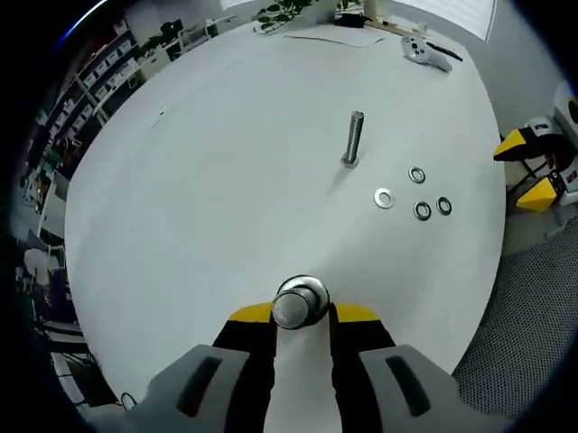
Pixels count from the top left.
### How far do you reckon the desk near (x=208, y=207) is from the stud near (x=353, y=137)?
Approximately 0.150 metres

### Estimate, in the real 3D scene, the distance from the point at (x=458, y=253) to the point at (x=442, y=136).
Approximately 0.155 metres

### Calculate the distance from the point at (x=154, y=294) to the point at (x=329, y=215).
Approximately 0.198 metres

### Which one is more in the foreground, the stud near (x=353, y=137) or the desk near (x=208, y=207)?
The stud

